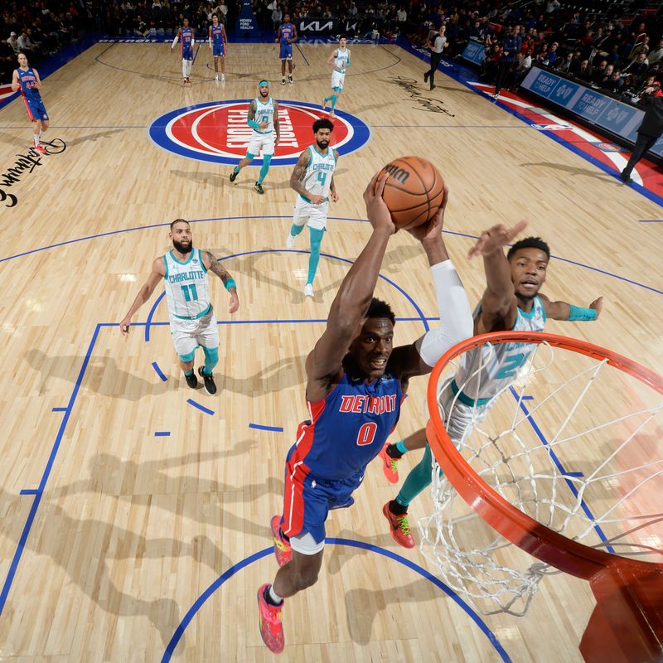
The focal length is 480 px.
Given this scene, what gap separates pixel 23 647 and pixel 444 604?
2.75 meters

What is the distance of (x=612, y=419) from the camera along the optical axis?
15.8 ft

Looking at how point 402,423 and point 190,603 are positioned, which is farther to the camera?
point 402,423

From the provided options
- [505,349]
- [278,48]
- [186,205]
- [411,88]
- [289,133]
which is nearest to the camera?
[505,349]

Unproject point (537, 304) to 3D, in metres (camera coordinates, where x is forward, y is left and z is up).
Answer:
(3.26, -1.40, 0.18)

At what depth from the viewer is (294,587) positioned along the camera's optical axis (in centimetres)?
281

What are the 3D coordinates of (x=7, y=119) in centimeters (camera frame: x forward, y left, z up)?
(1169, 787, 515)

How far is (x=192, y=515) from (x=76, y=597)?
2.96 feet

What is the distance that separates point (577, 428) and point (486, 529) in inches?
65.1

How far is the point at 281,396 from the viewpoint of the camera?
490 centimetres

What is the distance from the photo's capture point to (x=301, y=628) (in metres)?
3.18

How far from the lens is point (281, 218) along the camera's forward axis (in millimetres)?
8148

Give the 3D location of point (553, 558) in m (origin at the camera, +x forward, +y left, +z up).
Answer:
(1.62, -0.75, -0.77)

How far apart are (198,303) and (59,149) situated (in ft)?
27.7

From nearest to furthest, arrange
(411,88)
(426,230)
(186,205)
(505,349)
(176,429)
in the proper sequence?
(426,230) → (505,349) → (176,429) → (186,205) → (411,88)

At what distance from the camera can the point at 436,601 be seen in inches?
132

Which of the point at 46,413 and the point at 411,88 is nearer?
the point at 46,413

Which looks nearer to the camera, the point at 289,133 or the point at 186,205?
the point at 186,205

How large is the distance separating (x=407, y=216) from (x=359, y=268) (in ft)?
1.02

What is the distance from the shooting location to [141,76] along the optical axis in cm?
1587

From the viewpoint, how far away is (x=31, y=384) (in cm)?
486

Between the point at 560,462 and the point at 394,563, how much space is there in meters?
1.87

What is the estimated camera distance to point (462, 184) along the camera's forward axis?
973 cm
